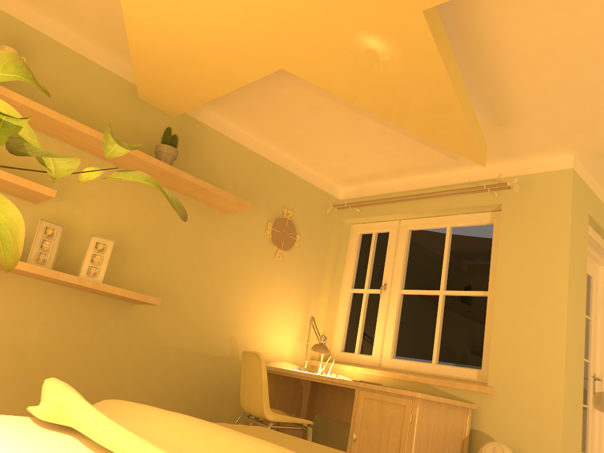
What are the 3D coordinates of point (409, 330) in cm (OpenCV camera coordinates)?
(83, 80, 406)

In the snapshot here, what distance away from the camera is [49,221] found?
9.31 feet

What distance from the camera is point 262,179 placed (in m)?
4.16

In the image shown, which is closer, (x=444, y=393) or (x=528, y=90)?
(x=528, y=90)

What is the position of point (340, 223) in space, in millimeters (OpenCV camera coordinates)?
(344, -29, 4733)

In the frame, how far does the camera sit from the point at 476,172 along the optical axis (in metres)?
3.92

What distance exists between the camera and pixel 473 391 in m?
3.40

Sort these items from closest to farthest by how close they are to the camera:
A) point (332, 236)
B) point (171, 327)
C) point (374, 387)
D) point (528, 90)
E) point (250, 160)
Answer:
point (528, 90)
point (374, 387)
point (171, 327)
point (250, 160)
point (332, 236)

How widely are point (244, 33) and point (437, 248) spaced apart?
2.40 m

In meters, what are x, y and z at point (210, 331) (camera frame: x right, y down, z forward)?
(-0.65, 0.74, 3.71)

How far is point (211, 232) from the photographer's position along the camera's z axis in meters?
3.78

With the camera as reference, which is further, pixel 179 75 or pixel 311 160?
pixel 311 160

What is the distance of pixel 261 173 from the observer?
4154mm

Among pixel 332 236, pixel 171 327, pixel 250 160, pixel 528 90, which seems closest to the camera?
pixel 528 90

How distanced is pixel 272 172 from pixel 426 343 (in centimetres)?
179

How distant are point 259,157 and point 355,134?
0.84 m

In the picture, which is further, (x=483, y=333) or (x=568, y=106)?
(x=483, y=333)

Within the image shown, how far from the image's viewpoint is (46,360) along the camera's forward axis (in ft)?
9.60

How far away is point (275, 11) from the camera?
2.26m

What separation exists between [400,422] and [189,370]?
147cm

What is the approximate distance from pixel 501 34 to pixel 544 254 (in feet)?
5.02

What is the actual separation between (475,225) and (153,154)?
2397 millimetres

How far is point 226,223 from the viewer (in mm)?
3882
